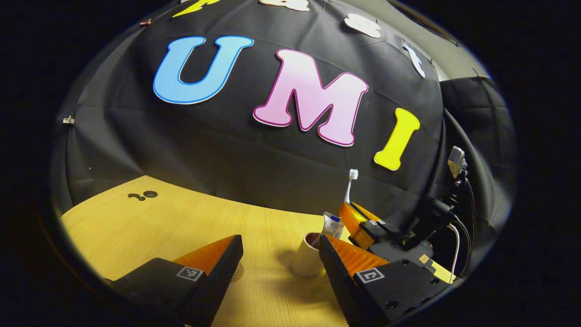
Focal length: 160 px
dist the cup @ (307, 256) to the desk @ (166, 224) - 34.5 cm
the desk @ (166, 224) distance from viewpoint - 27.0 cm
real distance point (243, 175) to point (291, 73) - 42.3 cm
